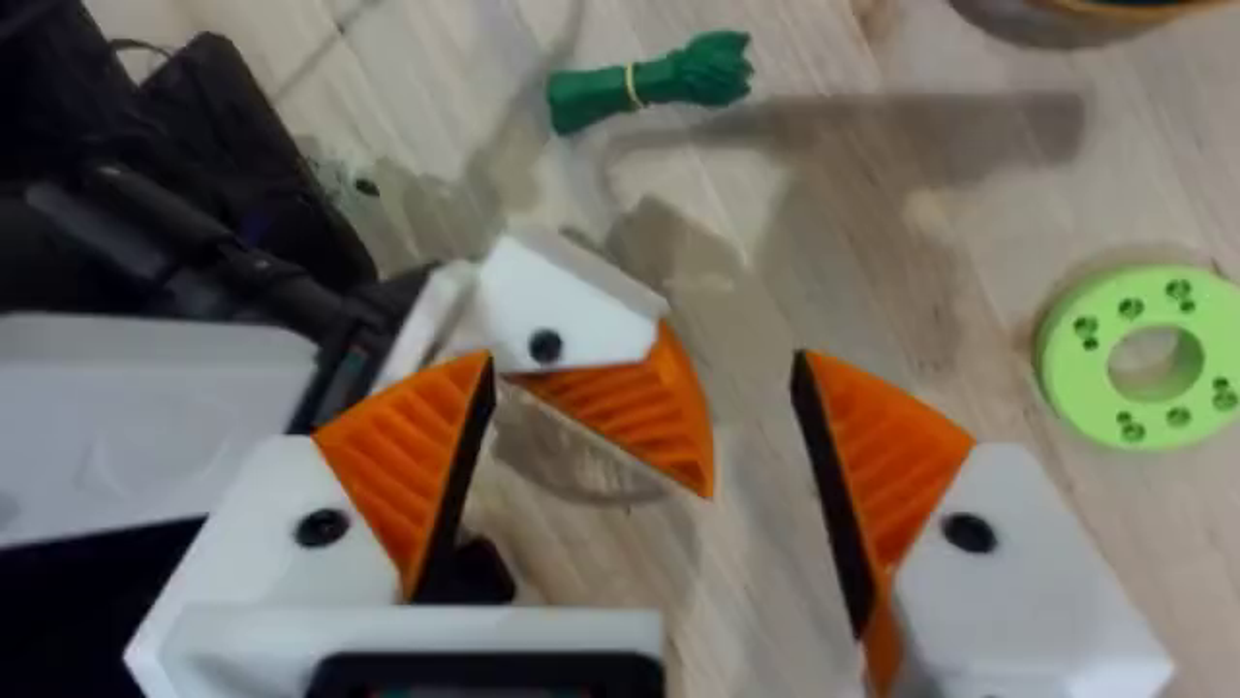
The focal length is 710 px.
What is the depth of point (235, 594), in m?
0.11
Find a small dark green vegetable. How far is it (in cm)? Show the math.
Pixel: (650, 80)
Edge pixels: (547, 100), (750, 62)
Apparent size = sqrt((750 - 547)**2 + (100 - 62)**2) = 207 px
Actual size ~ 9.6 cm
Depth = focal length * actual size / apparent size = 710 * 9.6 / 207 = 32.9 cm
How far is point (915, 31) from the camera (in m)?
0.32
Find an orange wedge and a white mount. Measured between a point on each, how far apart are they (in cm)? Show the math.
Orange wedge: pixel (620, 408), depth ~ 21.2 cm
White mount: pixel (560, 311), depth ~ 19.4 cm
Offset in the image plane ~ 3.3 cm
Depth offset = 21.2 - 19.4 = 1.8 cm
Distance = sqrt(offset in the image plane**2 + depth offset**2) = sqrt(3.3**2 + 1.8**2) = 3.8 cm
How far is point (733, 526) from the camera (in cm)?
40.5
